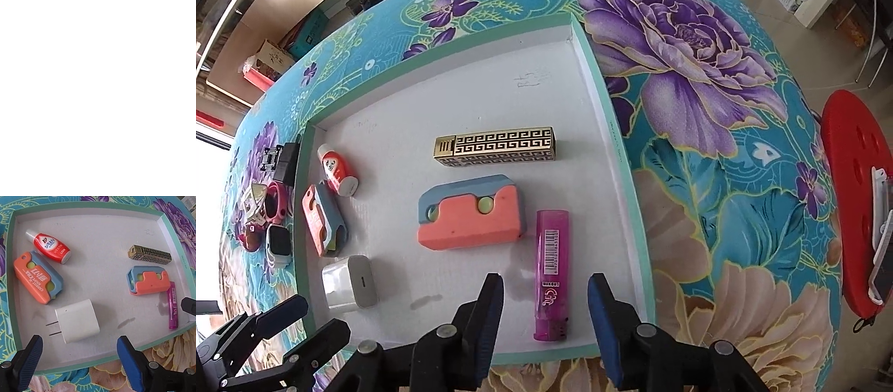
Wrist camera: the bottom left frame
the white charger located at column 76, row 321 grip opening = 0.04 m
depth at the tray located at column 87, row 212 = 0.20 m
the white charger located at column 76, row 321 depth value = 0.15 m
